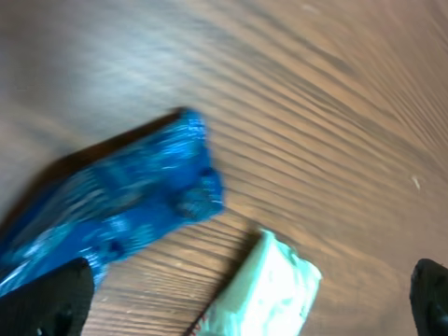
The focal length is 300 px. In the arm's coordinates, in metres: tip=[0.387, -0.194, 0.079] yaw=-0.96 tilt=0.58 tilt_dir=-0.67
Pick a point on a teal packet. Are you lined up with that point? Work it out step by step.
Teal packet: at (261, 307)
Where the gripper would land: (178, 208)
Offset right in the image ≈ 0.046 m
Offset up in the image ≈ -0.074 m
Image right, in the arm's axes = (cos(yaw), sin(yaw)) = (cos(-0.96), sin(-0.96)) = (0.574, -0.819)
Image up, in the arm's axes = (-sin(yaw), cos(yaw)) = (0.819, 0.574)
Move = offset right × image right + offset up × image up = 0.046 × (0.574, -0.819) + (-0.074) × (0.819, 0.574) = (-0.034, -0.080) m
Goal = tip + move = (0.387, -0.194) + (-0.034, -0.080) = (0.353, -0.274) m
Distance to move = √((-0.034)² + (-0.080)²) = 0.087 m
Lined up (within 0.02 m)? 0.087 ≥ 0.02, so no
